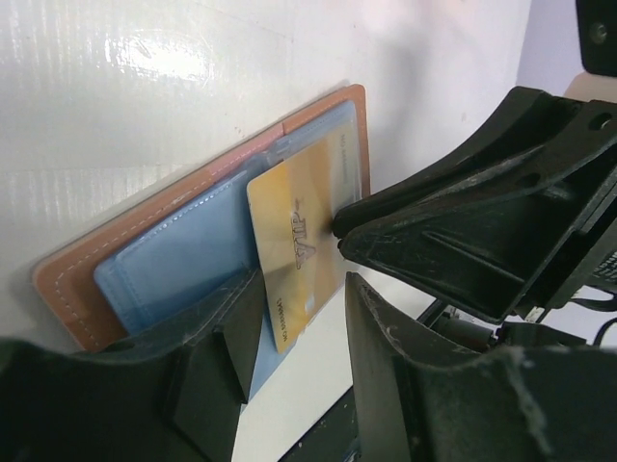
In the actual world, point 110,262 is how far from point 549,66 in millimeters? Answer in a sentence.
The 3D distance between point 110,262 and point 549,66 comes to 687 mm.

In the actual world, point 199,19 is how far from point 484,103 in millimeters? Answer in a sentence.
The 3D distance between point 199,19 and point 484,103 comes to 408 mm.

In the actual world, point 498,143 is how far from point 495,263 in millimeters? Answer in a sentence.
The 3D distance between point 498,143 and point 495,263 comes to 59 mm.

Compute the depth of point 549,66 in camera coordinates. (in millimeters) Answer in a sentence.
Point 549,66 sits 576 mm from the camera.

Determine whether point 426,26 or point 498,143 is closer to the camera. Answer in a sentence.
Looking at point 426,26 and point 498,143, the camera sits closer to point 498,143.

